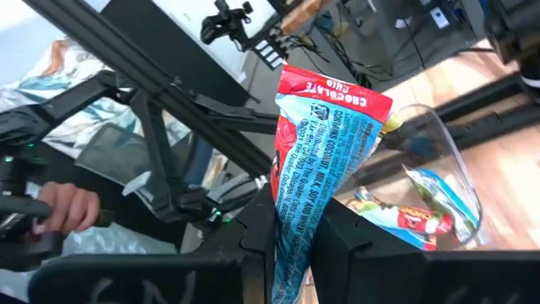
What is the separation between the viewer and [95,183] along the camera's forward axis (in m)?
2.02

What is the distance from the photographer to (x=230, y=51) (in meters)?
3.51

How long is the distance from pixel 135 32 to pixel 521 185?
10.196 feet

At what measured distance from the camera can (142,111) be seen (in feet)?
1.83

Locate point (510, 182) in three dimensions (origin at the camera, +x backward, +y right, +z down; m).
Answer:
(-0.288, 0.257, 0.035)

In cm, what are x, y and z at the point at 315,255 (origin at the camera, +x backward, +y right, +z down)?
(-8.6, 1.5, 3.3)

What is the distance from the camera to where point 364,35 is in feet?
6.93

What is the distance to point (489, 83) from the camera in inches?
13.78

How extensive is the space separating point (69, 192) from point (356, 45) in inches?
84.25

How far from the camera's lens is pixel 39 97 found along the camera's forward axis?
2.04 meters

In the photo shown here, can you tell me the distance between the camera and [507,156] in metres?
0.30

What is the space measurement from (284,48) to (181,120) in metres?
1.22

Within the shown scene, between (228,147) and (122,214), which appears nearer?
(228,147)

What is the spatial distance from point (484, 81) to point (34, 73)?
8.820ft

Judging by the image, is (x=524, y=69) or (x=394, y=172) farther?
(x=394, y=172)

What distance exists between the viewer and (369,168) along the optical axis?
0.41 m

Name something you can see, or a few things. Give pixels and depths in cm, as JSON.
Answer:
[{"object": "granola bar", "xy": [325, 144], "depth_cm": 7.9}]

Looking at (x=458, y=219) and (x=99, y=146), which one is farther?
(x=99, y=146)
